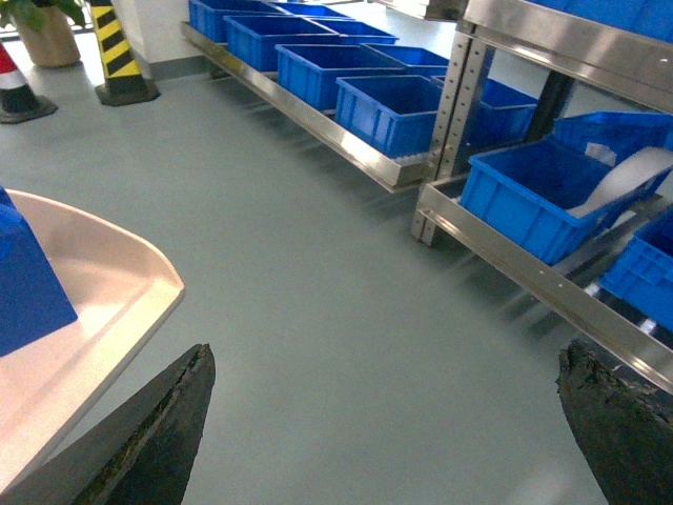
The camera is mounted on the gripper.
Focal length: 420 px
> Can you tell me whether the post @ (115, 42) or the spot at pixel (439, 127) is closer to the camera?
The spot at pixel (439, 127) is closer.
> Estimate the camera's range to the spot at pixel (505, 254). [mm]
Close to 1155 millimeters.
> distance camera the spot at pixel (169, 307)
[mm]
Approximately 259 millimeters.
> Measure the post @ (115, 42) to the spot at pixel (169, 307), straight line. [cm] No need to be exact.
Roughly 245 centimeters.
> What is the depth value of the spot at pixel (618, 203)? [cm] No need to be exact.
Maybe 113 centimeters.
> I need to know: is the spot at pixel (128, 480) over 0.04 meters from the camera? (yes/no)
yes
